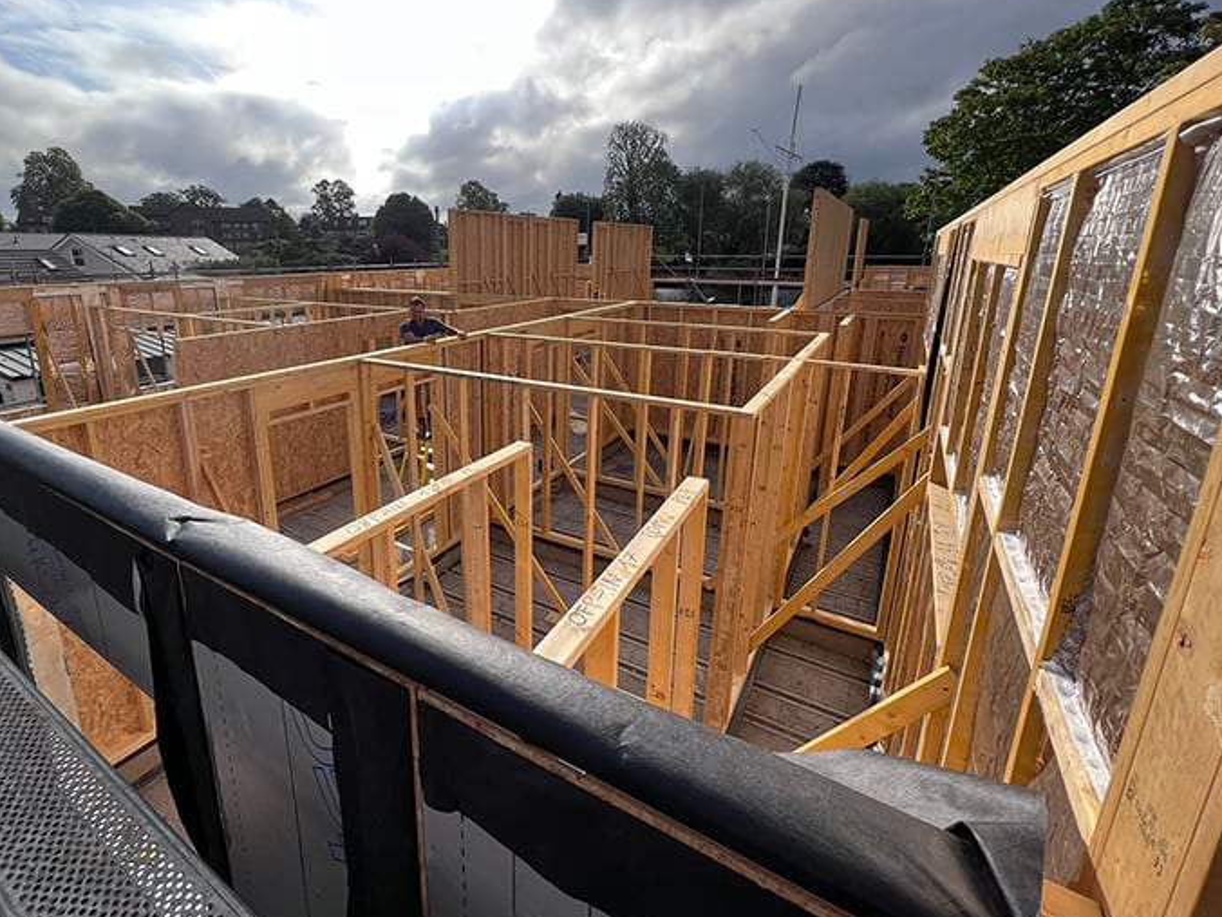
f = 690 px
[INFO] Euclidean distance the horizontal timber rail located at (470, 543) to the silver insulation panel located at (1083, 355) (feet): 7.6
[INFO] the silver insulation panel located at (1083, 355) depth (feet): 6.1
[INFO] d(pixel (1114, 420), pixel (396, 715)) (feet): 6.0
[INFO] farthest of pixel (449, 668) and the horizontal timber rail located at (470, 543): horizontal timber rail located at (470, 543)
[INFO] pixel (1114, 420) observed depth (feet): 5.5
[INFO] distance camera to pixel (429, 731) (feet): 4.7
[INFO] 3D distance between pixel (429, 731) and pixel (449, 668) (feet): 0.6
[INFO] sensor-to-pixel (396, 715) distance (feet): 4.7
